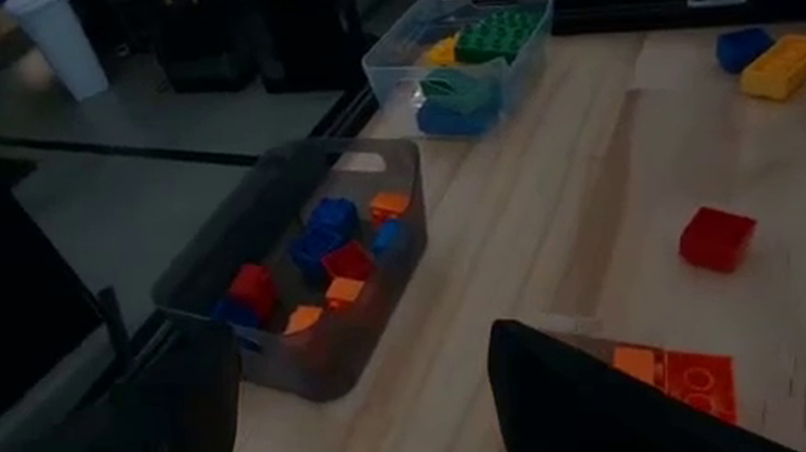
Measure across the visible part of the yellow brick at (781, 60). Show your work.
Real size ≈ 3.8 cm
Edge pixels: (770, 48), (801, 82)
Size in pixels = √((801 - 770)² + (82 - 48)²) = 46 px
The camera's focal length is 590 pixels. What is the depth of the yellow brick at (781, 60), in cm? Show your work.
Depth = focal length · real size / size in pixels = 590 · 3.8 / 46 = 48.7 cm
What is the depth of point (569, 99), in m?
0.563
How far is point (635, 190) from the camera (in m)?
0.447
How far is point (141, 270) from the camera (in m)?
2.014
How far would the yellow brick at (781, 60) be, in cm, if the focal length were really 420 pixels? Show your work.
Depth = focal length · real size / size in pixels = 420 · 3.8 / 46 = 34.7 cm
